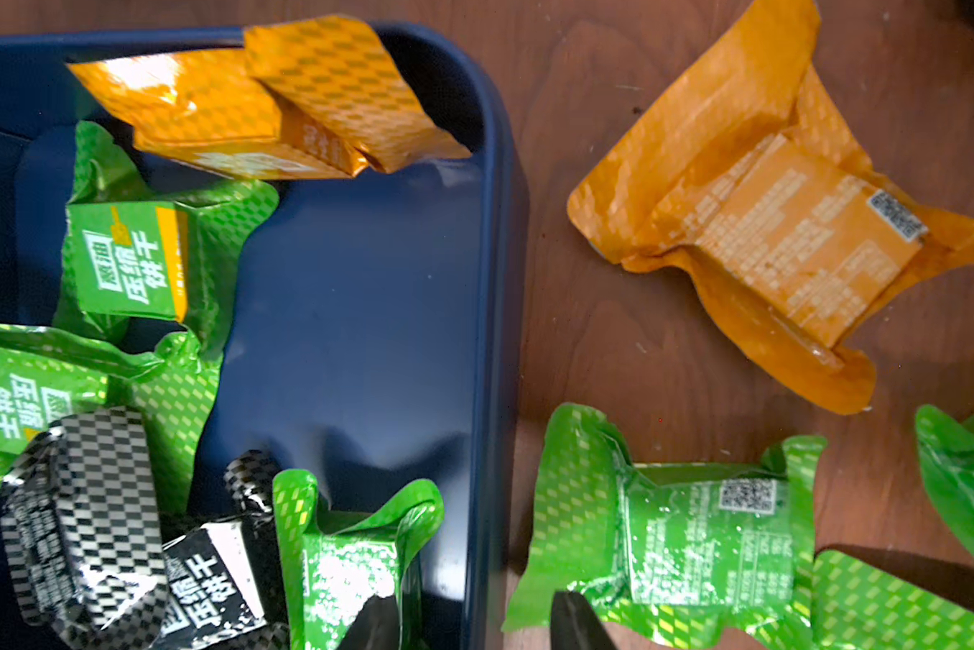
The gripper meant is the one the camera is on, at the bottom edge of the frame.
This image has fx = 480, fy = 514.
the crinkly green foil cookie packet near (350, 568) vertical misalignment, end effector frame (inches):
0.9 down
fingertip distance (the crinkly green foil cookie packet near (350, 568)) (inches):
2.2
